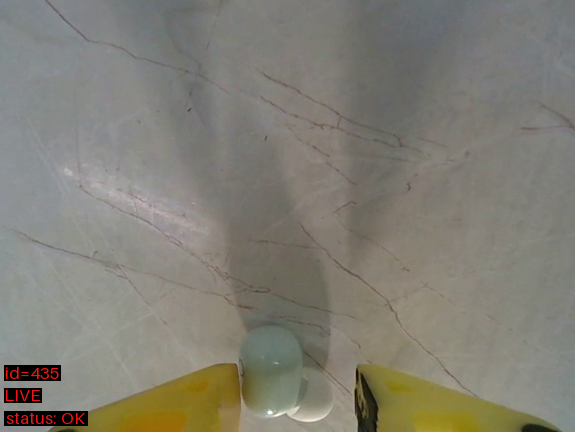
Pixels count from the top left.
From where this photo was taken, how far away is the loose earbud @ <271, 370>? 9.1 cm
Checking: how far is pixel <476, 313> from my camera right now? 9.3 cm
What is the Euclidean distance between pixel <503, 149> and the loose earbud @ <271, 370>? 6.7 cm
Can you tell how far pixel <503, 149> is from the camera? 8.1 cm
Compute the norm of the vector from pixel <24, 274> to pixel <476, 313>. 11.0 cm
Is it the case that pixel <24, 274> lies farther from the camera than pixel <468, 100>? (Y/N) Y
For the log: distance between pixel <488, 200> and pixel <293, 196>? 4.0 cm
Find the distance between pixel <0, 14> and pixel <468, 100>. 9.4 cm
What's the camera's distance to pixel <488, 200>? 8.5 cm
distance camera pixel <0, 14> 8.4 cm
